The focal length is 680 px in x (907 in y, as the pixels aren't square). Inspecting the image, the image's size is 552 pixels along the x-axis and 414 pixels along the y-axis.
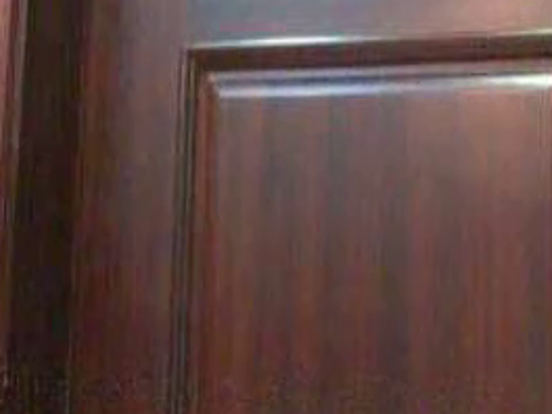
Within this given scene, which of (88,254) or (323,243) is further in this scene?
(88,254)

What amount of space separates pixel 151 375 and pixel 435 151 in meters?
0.34

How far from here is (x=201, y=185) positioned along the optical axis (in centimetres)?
73.2

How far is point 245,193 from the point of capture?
2.352ft

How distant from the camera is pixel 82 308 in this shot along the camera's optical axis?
74.8cm

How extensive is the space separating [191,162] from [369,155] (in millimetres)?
190

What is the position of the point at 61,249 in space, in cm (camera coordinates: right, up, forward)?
(-21.4, -3.4, 73.9)

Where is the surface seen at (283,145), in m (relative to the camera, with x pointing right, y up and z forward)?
(0.012, 0.048, 0.711)

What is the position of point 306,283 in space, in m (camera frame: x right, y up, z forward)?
(0.034, -0.058, 0.687)

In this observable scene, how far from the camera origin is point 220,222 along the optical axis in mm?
721

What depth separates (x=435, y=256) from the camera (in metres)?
0.65

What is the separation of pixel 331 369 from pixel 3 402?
0.30 meters

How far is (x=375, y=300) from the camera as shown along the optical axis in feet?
2.18

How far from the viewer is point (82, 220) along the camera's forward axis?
2.490 feet

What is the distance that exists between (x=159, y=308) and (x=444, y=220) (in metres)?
0.30

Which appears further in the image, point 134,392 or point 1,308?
point 134,392

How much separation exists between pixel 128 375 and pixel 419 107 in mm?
364

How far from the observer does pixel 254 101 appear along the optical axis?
0.73 meters

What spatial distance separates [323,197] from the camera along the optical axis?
69.2 cm

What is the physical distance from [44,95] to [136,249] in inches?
5.69
